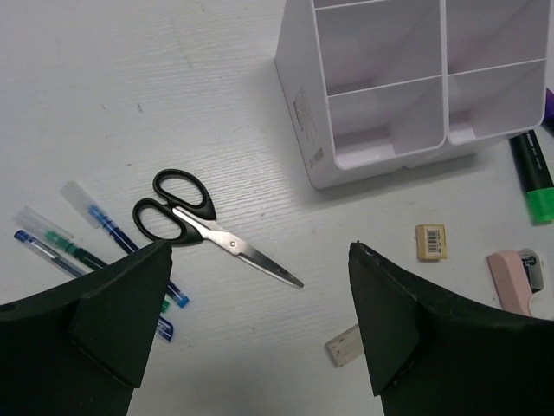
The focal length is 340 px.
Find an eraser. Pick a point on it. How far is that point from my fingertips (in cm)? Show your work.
Where the fingertips would meet: at (258, 249), depth: about 14.9 cm
Eraser: at (430, 240), depth: about 31.1 cm
Forward = object depth - fingertip depth = 31.1 - 14.9 = 16.2 cm
Right of the fingertips: about 15.3 cm
Down from the fingertips: about 1.0 cm
Straight-line distance = sqrt(forward^2 + right^2 + down^2) = sqrt(16.2^2 + 15.3^2 + 1.0^2) = 22.3 cm
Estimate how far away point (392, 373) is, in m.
0.093
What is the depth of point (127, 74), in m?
0.308
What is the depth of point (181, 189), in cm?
29.7
